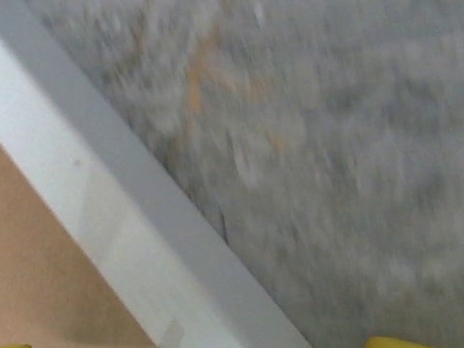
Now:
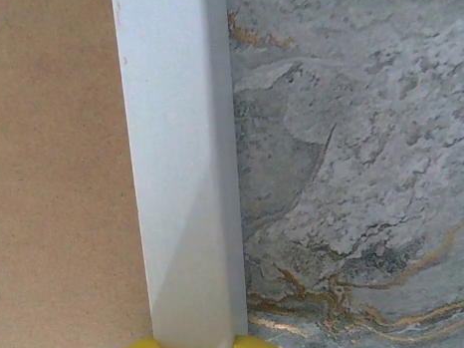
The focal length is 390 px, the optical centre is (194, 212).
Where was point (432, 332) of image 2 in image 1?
out of view
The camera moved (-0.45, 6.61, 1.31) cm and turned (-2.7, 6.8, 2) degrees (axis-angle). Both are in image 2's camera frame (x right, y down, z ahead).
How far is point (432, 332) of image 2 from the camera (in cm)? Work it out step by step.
Same point in image 1: out of view, so can't triangulate
Estimated depth ≈ 9.8 cm
